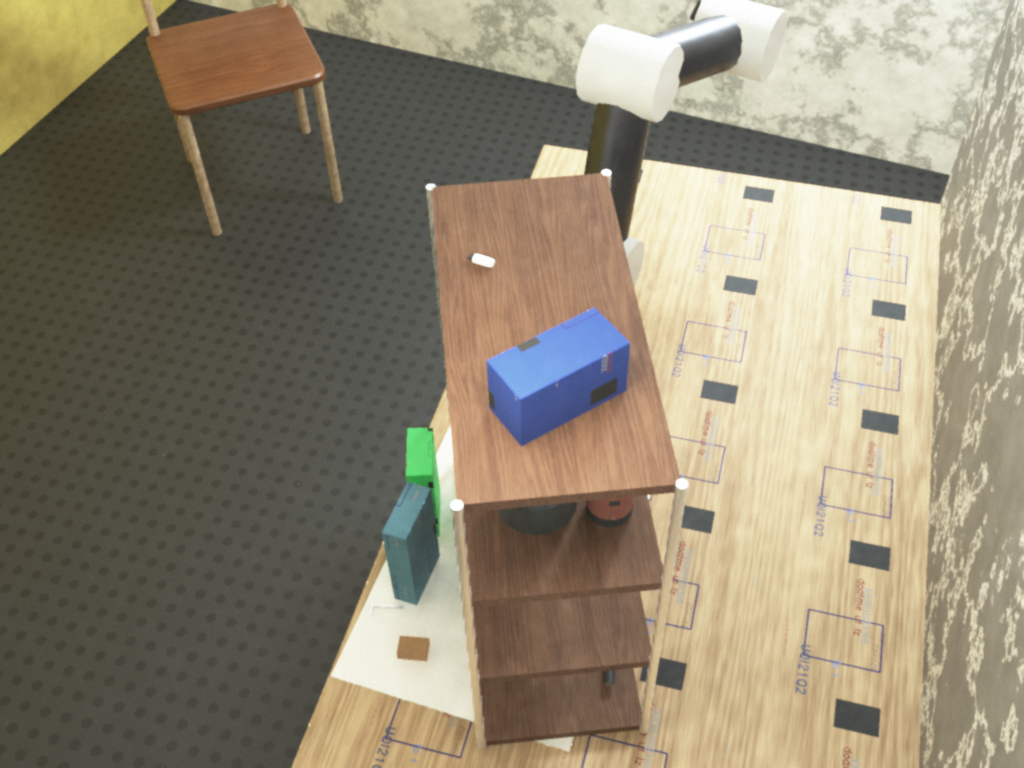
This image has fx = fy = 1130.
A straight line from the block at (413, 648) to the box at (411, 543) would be 16cm long.
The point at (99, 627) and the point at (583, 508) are 168cm apart.
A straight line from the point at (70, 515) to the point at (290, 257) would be 100cm long.
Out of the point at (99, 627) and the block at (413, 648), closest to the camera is the block at (413, 648).
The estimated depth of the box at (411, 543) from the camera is 153cm.
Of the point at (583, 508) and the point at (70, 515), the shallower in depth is the point at (583, 508).
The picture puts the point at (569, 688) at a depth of 153cm.
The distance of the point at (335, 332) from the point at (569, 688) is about 180cm.
